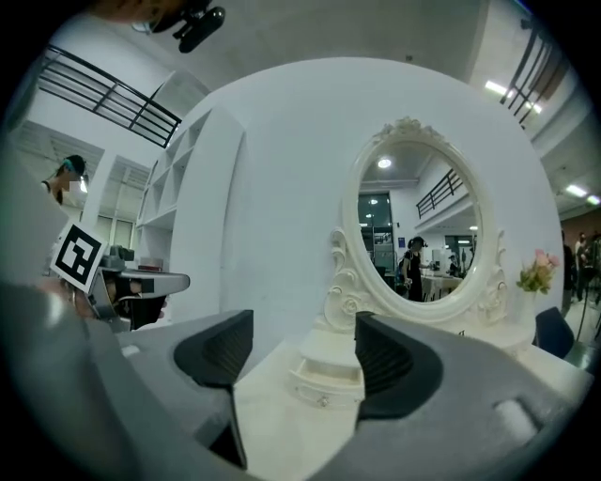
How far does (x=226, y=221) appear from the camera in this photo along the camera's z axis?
2.235ft

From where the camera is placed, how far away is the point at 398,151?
432 mm

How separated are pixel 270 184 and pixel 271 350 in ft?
2.369

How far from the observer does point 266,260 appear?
56.3 cm

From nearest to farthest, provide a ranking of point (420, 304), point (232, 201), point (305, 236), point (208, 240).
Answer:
point (420, 304)
point (305, 236)
point (208, 240)
point (232, 201)

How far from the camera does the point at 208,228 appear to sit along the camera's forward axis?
58.2 cm

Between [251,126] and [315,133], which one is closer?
[315,133]

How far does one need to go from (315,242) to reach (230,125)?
2.772ft

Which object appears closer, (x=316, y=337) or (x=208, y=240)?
(x=316, y=337)

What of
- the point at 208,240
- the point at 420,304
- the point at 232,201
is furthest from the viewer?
the point at 232,201

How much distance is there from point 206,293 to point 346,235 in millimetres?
642

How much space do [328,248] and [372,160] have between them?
35.2 cm

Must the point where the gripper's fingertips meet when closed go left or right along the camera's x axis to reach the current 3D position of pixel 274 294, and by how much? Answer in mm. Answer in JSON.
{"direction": "left", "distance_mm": 98}

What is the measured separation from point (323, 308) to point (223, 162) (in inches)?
32.55

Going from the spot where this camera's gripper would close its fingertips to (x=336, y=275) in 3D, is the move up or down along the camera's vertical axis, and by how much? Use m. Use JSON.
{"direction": "down", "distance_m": 0.058}

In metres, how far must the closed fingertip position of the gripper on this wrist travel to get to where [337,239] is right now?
0.356

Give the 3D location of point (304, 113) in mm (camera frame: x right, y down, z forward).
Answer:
(18, -688, 622)

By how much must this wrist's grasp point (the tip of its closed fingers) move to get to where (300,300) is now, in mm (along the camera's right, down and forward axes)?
(5, 167, 381)

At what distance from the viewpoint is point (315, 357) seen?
0.276 meters

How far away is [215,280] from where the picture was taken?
1.998ft

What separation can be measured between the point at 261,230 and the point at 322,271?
309 mm

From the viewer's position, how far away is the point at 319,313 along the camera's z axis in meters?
0.454

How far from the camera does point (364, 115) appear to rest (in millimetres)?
502

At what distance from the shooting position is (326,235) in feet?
1.614

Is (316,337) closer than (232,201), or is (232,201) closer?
(316,337)

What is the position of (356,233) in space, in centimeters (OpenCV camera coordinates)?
(16.3, -1.8, 40.5)

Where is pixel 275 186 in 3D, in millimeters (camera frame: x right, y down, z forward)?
(-115, -235, 602)
